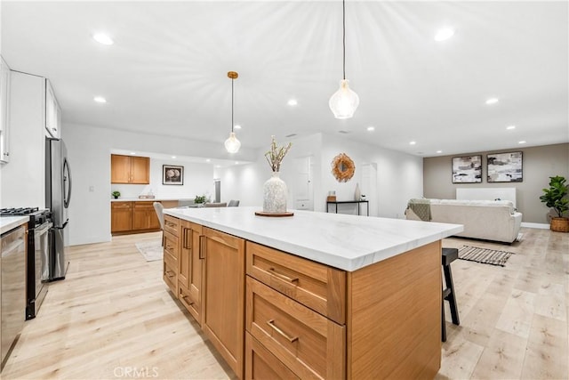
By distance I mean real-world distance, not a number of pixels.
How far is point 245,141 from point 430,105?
4275 mm

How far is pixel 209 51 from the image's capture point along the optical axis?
235cm

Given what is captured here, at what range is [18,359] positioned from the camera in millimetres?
1534

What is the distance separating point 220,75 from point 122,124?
3083 mm

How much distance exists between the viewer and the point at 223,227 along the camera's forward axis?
137 centimetres

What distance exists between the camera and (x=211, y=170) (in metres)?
8.27

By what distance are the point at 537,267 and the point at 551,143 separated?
589 cm

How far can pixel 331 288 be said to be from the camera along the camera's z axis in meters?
0.77

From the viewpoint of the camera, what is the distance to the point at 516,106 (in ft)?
12.6

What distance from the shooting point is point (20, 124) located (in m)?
2.68

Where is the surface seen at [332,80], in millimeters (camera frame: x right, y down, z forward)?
(586, -1323, 2963)

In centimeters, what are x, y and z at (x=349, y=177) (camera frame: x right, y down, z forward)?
(167, -32, 626)

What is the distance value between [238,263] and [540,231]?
866 cm

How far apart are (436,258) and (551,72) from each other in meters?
3.09

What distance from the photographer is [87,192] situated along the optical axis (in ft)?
15.9

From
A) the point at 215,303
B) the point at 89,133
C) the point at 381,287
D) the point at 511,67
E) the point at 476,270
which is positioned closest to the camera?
the point at 381,287

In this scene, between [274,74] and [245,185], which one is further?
[245,185]

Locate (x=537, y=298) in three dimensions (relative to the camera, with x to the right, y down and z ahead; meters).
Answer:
(2.45, 1.05, 2.38)

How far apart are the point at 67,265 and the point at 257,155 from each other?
16.8ft

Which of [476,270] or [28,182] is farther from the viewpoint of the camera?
[476,270]

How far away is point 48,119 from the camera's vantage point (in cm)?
297

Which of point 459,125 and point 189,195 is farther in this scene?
point 189,195

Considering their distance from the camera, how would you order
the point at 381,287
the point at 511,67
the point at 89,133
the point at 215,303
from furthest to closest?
the point at 89,133
the point at 511,67
the point at 215,303
the point at 381,287
